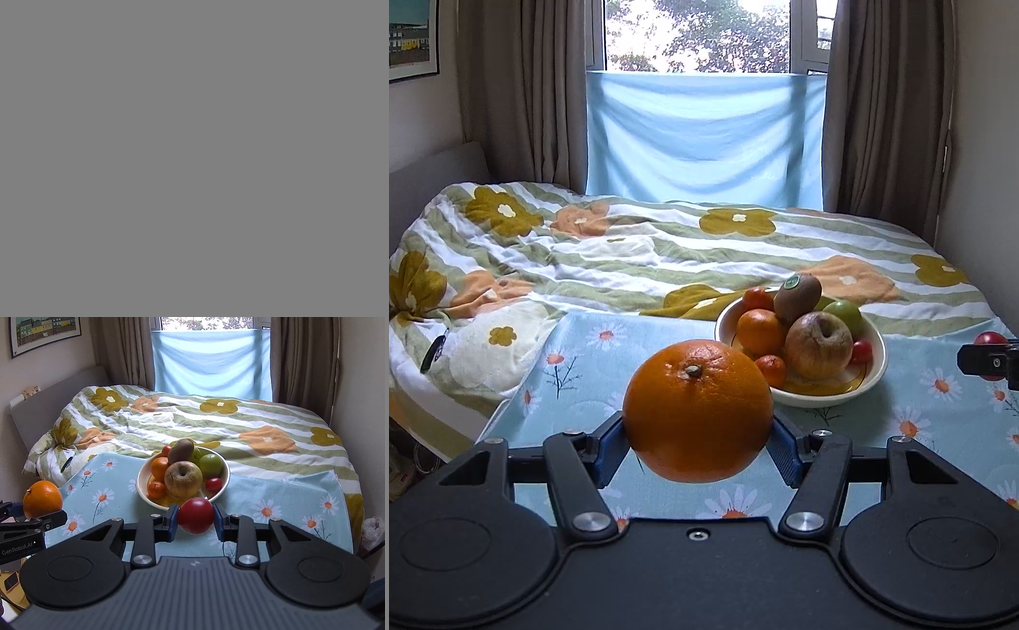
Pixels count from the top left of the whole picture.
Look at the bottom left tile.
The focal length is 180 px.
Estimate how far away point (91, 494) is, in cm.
38.9
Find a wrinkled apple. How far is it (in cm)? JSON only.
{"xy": [182, 479], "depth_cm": 32.1}
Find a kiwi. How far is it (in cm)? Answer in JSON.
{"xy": [181, 451], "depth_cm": 35.9}
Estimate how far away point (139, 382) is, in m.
1.583
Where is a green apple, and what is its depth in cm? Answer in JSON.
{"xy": [211, 464], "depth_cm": 37.2}
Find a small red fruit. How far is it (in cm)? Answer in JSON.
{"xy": [196, 516], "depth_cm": 12.4}
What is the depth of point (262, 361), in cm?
126.5
